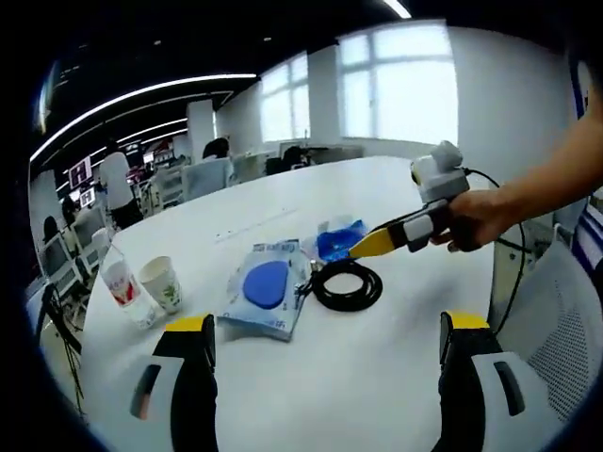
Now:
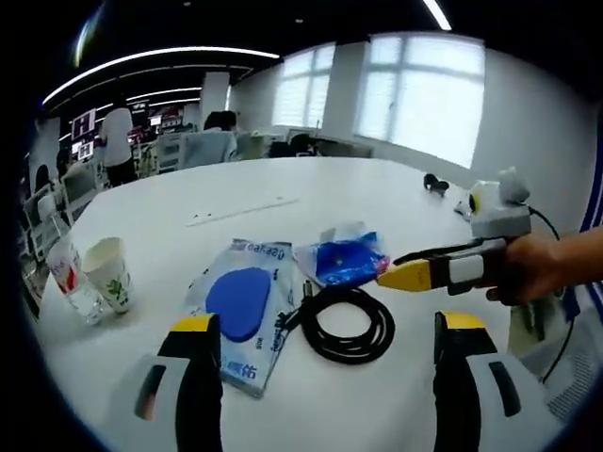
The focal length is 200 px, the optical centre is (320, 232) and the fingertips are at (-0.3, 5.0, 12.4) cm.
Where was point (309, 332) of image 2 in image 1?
[319, 295]
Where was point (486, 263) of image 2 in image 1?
[434, 220]
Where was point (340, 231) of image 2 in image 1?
[332, 223]
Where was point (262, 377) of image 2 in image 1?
[289, 326]
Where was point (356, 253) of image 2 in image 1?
[348, 238]
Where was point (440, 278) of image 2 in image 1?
[399, 239]
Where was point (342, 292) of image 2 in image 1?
[341, 266]
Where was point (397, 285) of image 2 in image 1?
[369, 253]
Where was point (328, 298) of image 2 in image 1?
[330, 271]
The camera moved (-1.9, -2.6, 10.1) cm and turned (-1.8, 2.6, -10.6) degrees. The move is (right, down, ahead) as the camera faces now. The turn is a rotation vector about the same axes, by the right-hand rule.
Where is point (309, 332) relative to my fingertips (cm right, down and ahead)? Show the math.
Match in image 1: (319, 295)
Lens distortion: too large to triangulate
Estimated depth ≈ 19.3 cm
Right of the camera ≈ -1.2 cm
Down from the camera ≈ 10.6 cm
Offset = (right, down, depth) - fingertips = (-1.2, 10.6, 19.3) - (-0.3, 5.0, 12.4) = (-0.9, 5.6, 6.9) cm
Between the fingers? no
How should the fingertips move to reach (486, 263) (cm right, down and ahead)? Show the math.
Match in image 1: (434, 220)
Lens distortion: too large to triangulate
Estimated depth ≈ 13.8 cm
Right of the camera ≈ 15.6 cm
Down from the camera ≈ 2.9 cm
Offset = (right, down, depth) - fingertips = (15.6, 2.9, 13.8) - (-0.3, 5.0, 12.4) = (15.9, -2.1, 1.4) cm
Between the fingers? no
